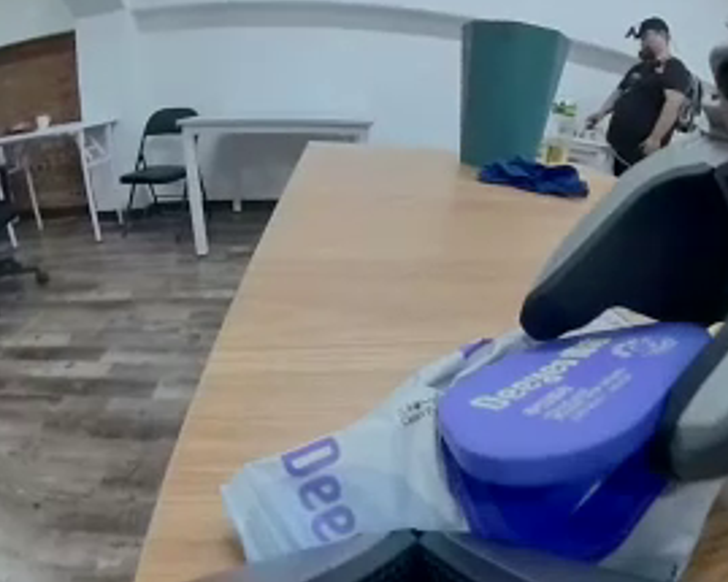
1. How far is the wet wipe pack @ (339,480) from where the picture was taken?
~4.1 in
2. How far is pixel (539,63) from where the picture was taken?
~27.0 in
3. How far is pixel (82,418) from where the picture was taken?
~45.1 in
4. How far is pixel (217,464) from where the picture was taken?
~5.1 in
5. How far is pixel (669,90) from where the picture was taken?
~79.6 in
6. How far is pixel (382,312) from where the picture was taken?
~9.1 in
